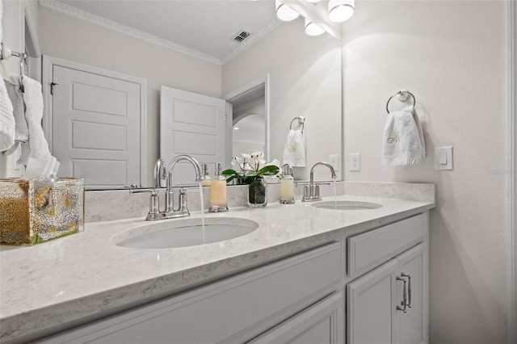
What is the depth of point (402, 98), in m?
1.44
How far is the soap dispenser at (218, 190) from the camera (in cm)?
102.2
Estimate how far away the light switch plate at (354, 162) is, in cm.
167.9
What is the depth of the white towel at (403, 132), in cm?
135.1
